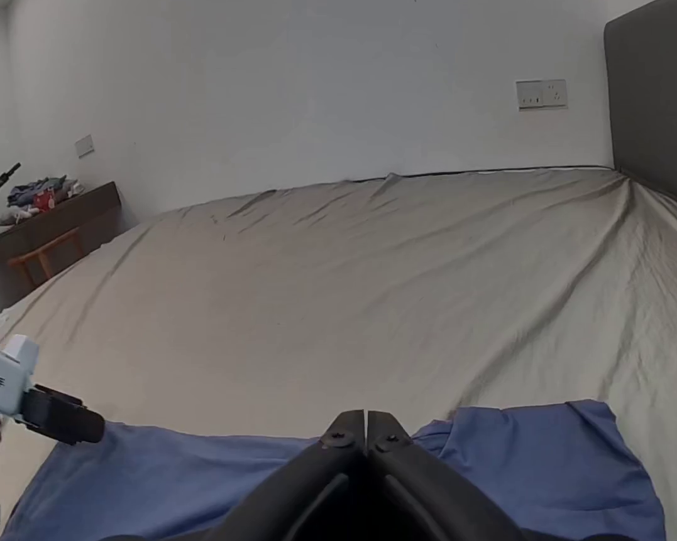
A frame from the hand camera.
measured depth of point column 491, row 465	9.0in.
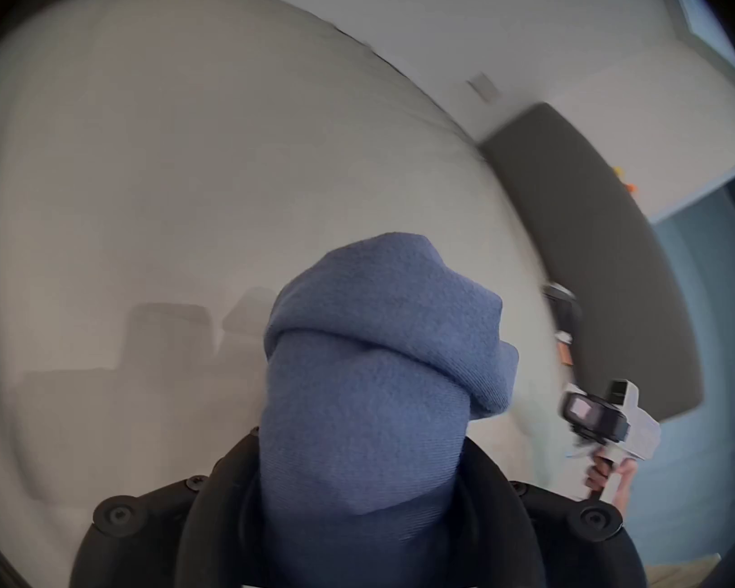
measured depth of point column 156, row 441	3.4in.
